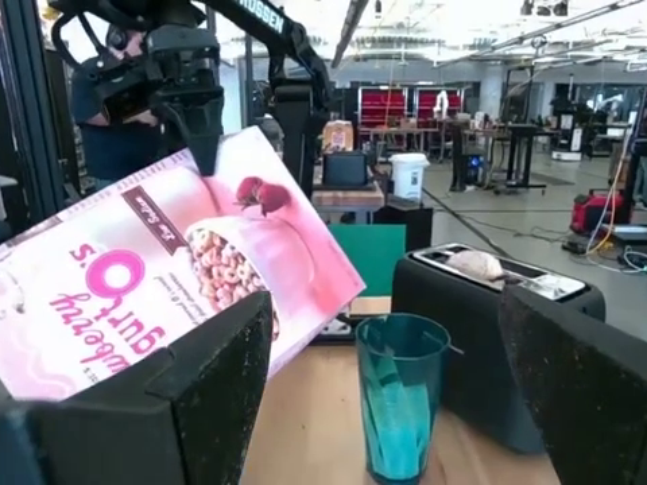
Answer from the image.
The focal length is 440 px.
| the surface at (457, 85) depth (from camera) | 5.33 m. |
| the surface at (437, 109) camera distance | 5.36 m. |
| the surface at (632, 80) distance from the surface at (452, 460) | 5.92 m. |
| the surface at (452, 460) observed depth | 0.47 m. |
